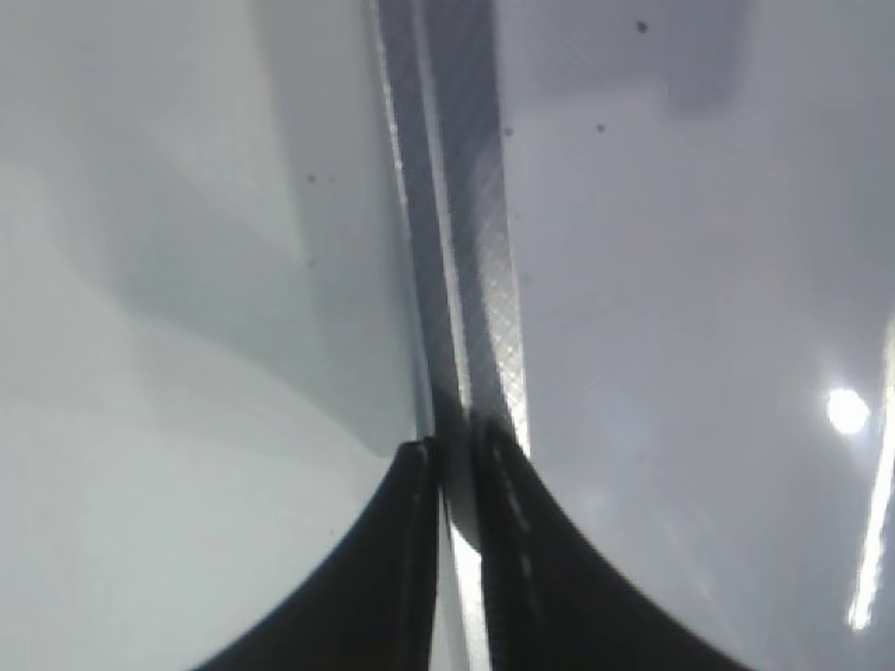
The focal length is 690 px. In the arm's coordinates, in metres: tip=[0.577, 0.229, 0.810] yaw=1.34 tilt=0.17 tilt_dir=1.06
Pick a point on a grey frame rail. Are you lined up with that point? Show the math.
Grey frame rail: pixel (462, 210)
Going straight down, the gripper lands at: (452, 461)
Gap right in the picture ≈ 0.002 m
Gap up in the picture ≈ 0.047 m
Picture right, in the arm's axes = (cos(yaw), sin(yaw)) = (cos(1.34), sin(1.34)) = (0.229, 0.973)
Picture up, in the arm's axes = (-sin(yaw), cos(yaw)) = (-0.973, 0.229)
Move = gap right × picture right + gap up × picture up = 0.002 × (0.229, 0.973) + 0.047 × (-0.973, 0.229) = (-0.045, 0.013) m
New position = tip + move = (0.577, 0.229) + (-0.045, 0.013) = (0.532, 0.242) m
Distance to move = √((-0.045)² + 0.013²) = 0.047 m
Lined up (within 0.02 m)? 0.047 ≥ 0.02, so no
